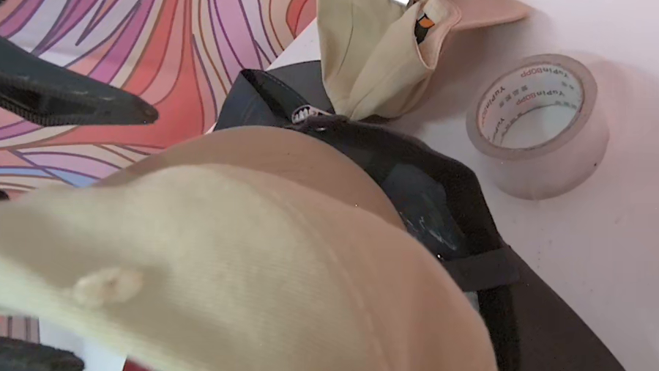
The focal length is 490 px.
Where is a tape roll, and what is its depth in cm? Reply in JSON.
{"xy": [509, 122], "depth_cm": 42.5}
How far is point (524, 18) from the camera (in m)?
0.48
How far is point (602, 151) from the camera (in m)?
0.37
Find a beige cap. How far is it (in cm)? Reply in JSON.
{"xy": [378, 67], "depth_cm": 42.5}
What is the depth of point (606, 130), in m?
0.37
